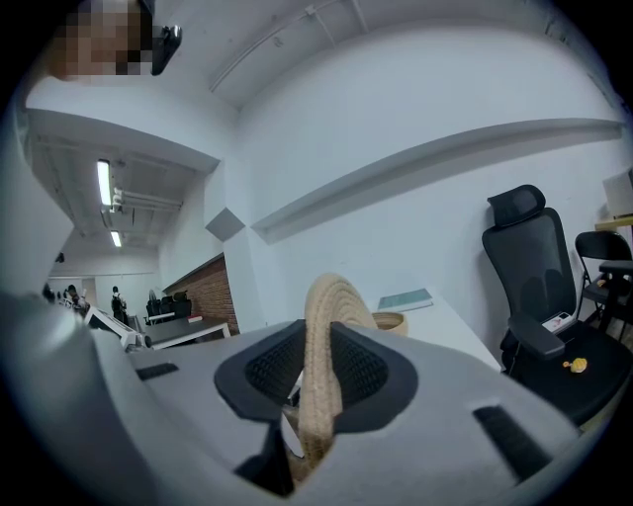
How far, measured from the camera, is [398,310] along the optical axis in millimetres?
598

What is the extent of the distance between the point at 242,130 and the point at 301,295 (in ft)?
5.955

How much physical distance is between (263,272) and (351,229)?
730 millimetres

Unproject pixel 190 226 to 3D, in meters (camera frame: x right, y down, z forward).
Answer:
(-2.093, -0.362, 2.019)

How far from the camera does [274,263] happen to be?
120.1 cm

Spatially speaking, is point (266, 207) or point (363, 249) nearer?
point (363, 249)

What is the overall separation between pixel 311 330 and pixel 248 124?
1.971 meters

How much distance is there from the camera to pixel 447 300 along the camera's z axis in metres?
0.626

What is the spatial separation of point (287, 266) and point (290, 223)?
33.0 cm

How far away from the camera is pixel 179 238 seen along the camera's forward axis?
2.375 m

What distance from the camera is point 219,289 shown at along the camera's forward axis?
5.736 ft

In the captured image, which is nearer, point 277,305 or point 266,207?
point 266,207

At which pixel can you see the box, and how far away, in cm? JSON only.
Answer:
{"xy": [389, 321], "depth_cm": 43.9}

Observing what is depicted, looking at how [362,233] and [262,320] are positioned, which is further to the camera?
[262,320]

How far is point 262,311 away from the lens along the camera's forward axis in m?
1.002

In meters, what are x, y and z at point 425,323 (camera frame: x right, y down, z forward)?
(0.386, 0.267, 0.427)

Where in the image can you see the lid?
(322, 336)

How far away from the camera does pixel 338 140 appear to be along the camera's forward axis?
0.779 meters

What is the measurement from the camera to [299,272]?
108.3 cm
